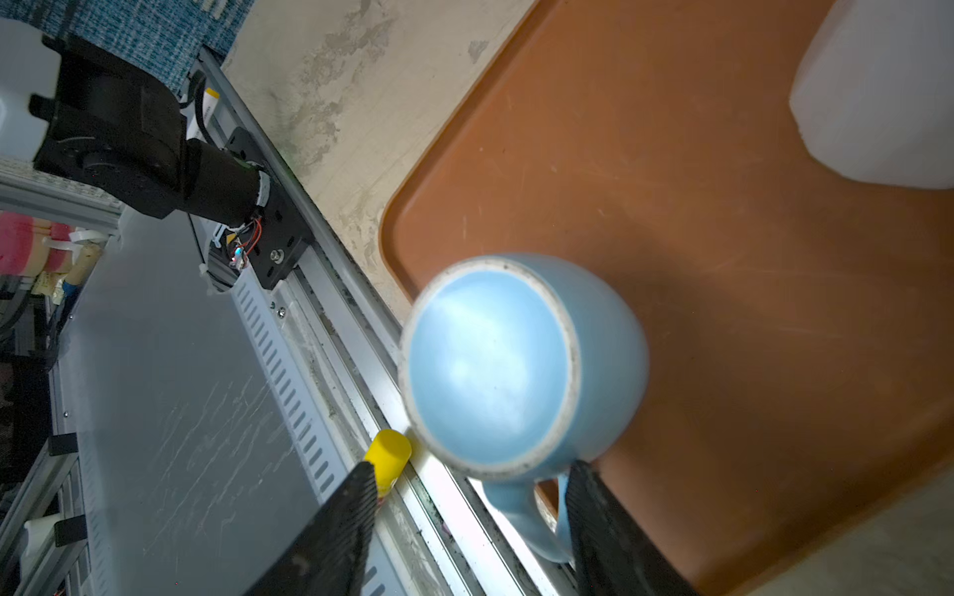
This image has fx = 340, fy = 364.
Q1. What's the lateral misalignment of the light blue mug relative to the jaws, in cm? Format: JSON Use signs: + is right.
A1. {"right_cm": 1.5}

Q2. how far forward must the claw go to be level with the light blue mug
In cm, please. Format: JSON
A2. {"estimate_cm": 0.8}

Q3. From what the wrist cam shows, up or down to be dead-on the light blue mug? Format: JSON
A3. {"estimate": "up"}

